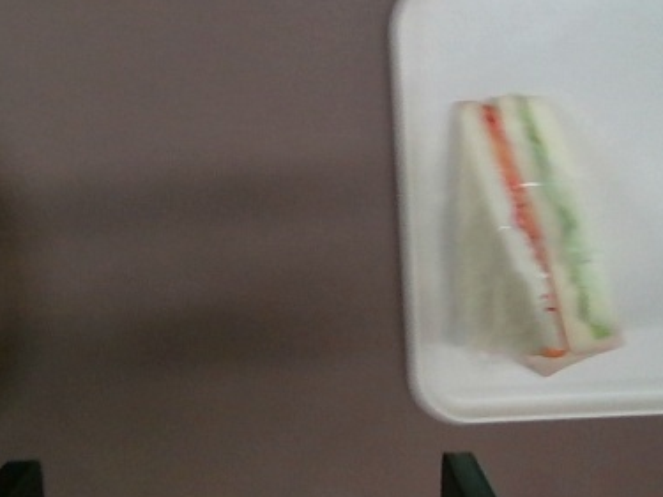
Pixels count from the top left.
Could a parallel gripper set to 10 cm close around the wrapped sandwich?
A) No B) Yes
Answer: B
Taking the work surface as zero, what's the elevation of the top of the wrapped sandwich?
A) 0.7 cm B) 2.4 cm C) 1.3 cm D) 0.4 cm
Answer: B
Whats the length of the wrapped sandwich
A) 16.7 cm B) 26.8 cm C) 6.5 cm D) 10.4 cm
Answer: A
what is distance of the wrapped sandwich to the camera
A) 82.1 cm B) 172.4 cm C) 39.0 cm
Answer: C
